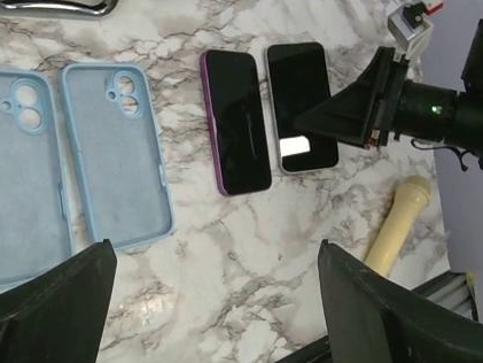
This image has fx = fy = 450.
Q: How far does the arm still need to advance before the fingertips are even with the purple-edged phone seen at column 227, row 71? [centimeters]
A: 30.6
Q: Do we move right or left to line up with the blue case seen at column 113, row 130?
A: left
Q: fingertips to the blue case seen at column 113, row 130, forward component along the gripper's pointing direction only? [centimeters]
A: 20.0
